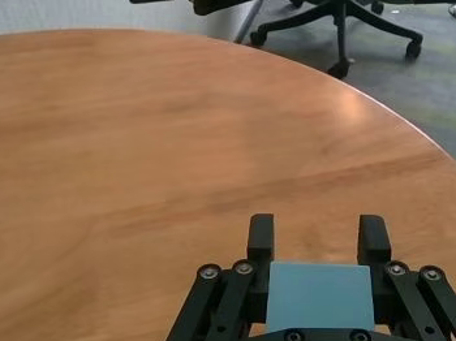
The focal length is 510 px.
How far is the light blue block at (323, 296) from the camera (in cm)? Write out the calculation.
Real span ≈ 2.6 cm
Edges: (269, 296), (371, 296)
Span in the image = 371 - 269 = 102 px
Depth = focal length · real span / span in the image = 510 · 2.6 / 102 = 13.0 cm
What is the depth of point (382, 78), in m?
1.752
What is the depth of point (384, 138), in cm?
36.7
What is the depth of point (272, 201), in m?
0.315
